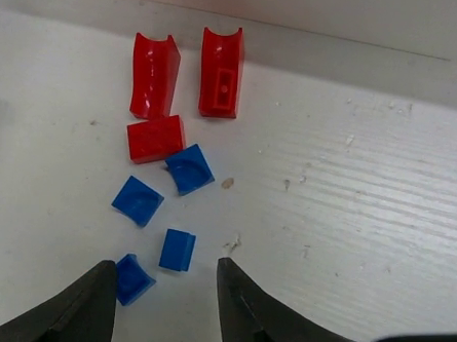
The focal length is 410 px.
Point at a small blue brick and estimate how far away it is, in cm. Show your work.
Location: (139, 201)
Endpoints: (120, 190), (153, 213)
Size in the image = √((153 - 120)² + (213 - 190)²) = 40 px
True size ≈ 1.7 cm
Depth = focal length × true size / size in the image = 410 × 1.7 / 40 = 17.4 cm
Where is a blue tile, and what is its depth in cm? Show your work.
Location: (180, 242)
Endpoints: (172, 270), (182, 231)
Size in the image = √((182 - 172)² + (270 - 231)²) = 40 px
True size ≈ 1.6 cm
Depth = focal length × true size / size in the image = 410 × 1.6 / 40 = 16.4 cm
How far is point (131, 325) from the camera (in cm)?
17.6
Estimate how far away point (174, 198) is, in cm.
17.9
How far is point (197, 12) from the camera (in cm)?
18.6
